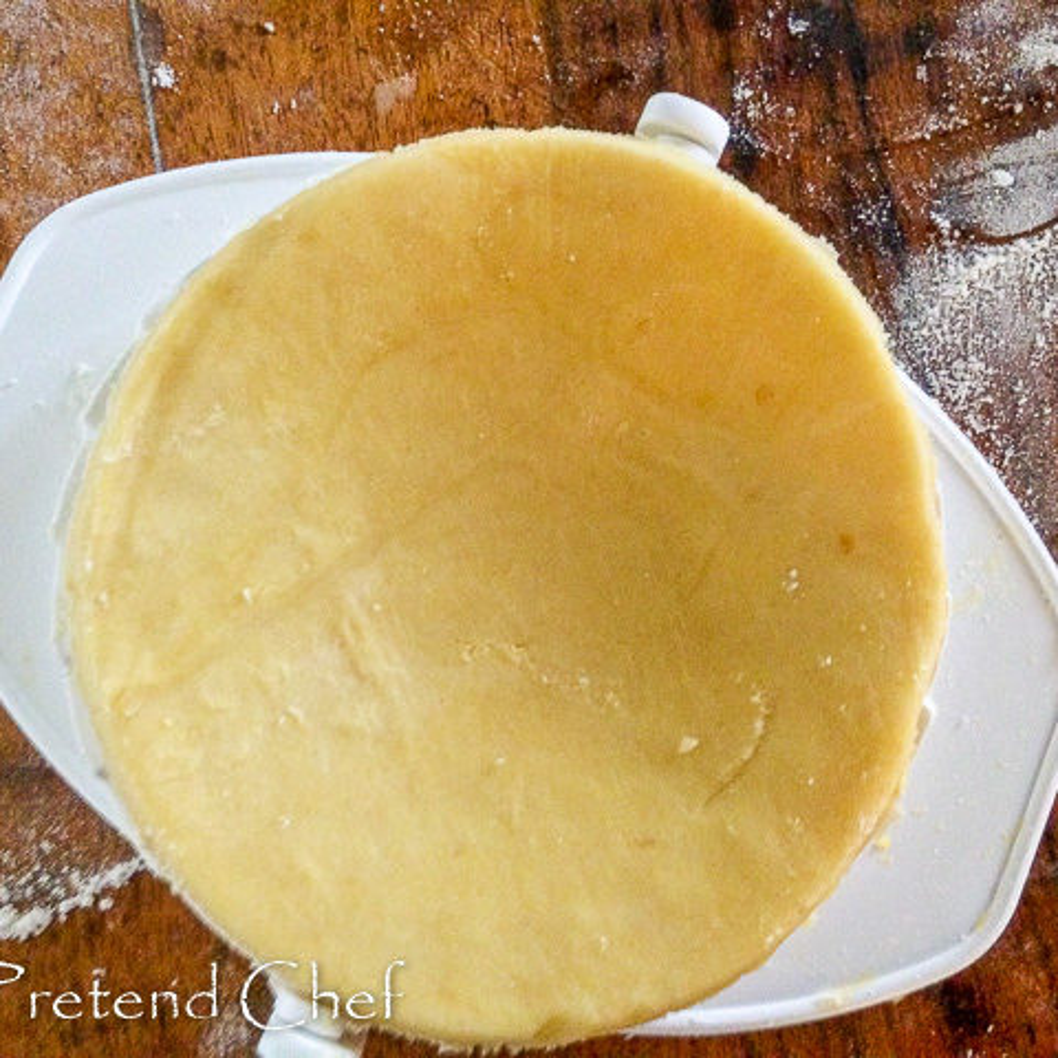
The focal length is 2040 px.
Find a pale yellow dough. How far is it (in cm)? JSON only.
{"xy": [510, 580], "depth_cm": 28.2}
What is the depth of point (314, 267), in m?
0.274
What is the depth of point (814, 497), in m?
0.282
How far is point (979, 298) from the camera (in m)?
0.362
